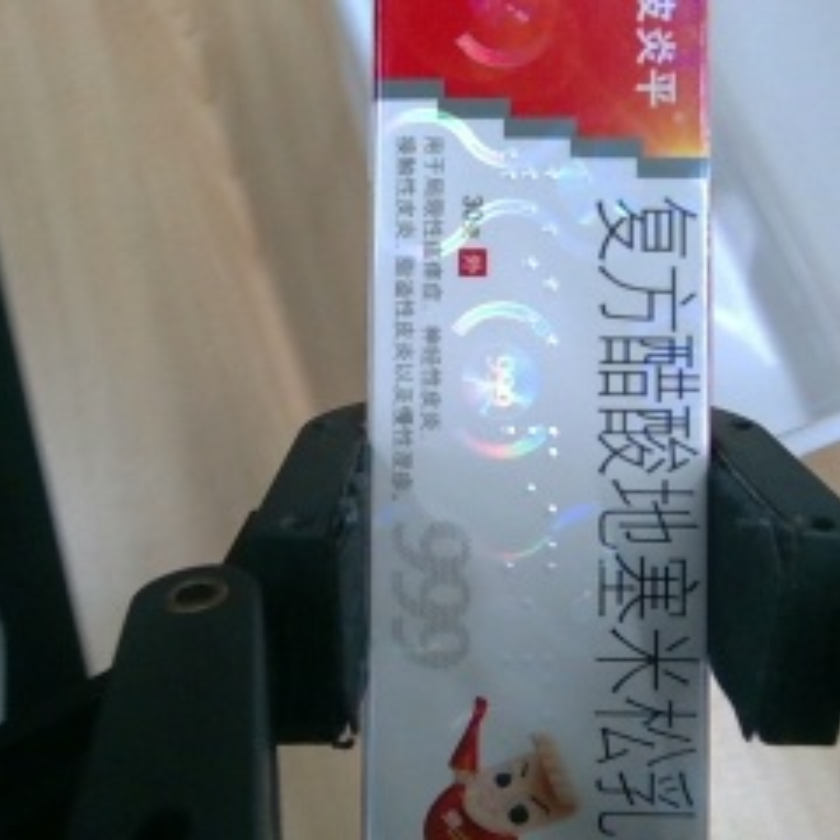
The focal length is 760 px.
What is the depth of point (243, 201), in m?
0.316
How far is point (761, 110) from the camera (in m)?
0.321
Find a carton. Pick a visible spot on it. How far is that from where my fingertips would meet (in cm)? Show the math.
Where the fingertips would meet: at (520, 463), depth ≈ 11.2 cm
Carton: at (544, 351), depth ≈ 8.8 cm
Forward = object depth − fingertip depth = 8.8 − 11.2 = -2.4 cm
Right of the fingertips ≈ 0.1 cm
Down from the fingertips ≈ -1.4 cm
Straight-line distance = √(forward² + right² + down²) = √((-2.4)² + 0.1² + (-1.4)²) = 2.8 cm
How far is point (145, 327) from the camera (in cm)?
29.9
